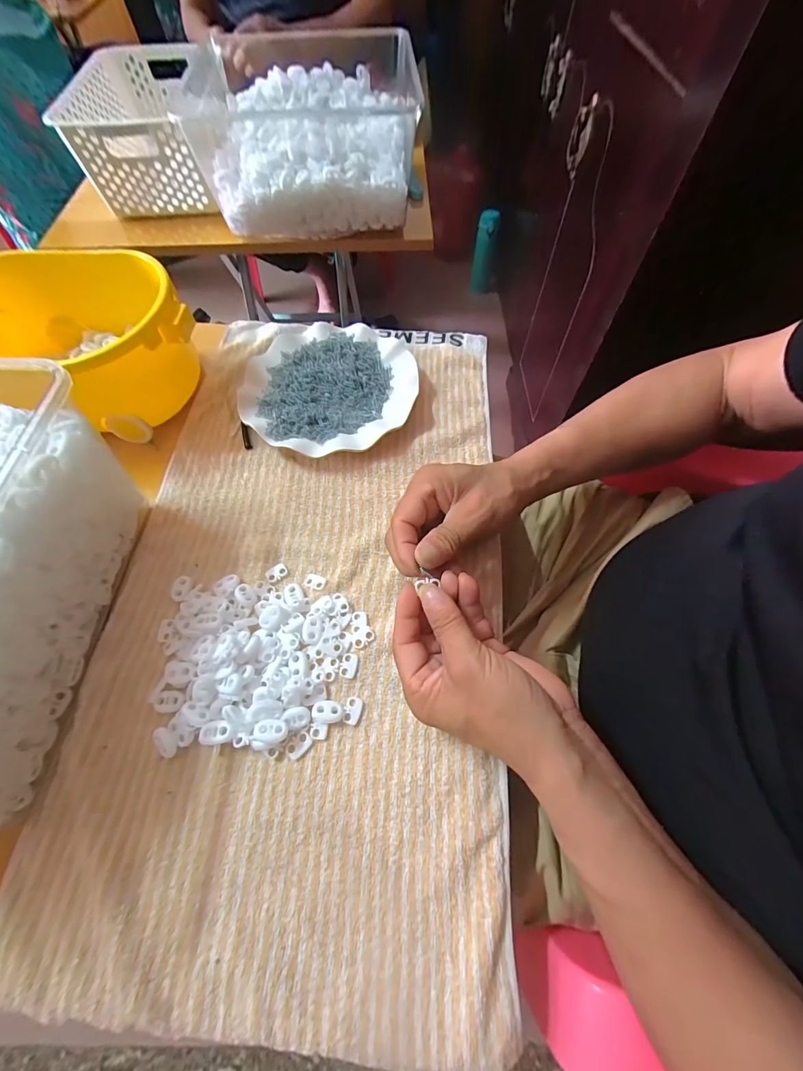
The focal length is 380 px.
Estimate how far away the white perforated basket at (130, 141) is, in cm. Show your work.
Edges: (130, 45), (130, 218)
Real size ≈ 27.6 cm
Size in the image = 218 − 45 = 173 px
Distance = focal length × real size / size in the image = 380 × 27.6 / 173 = 60.6 cm
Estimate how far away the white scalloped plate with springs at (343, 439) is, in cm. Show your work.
Edges: (237, 391), (419, 390)
Real size ≈ 19.6 cm
Size in the image = √((419 − 237)² + (391 − 390)²) = 182 px
Distance = focal length × real size / size in the image = 380 × 19.6 / 182 = 40.9 cm
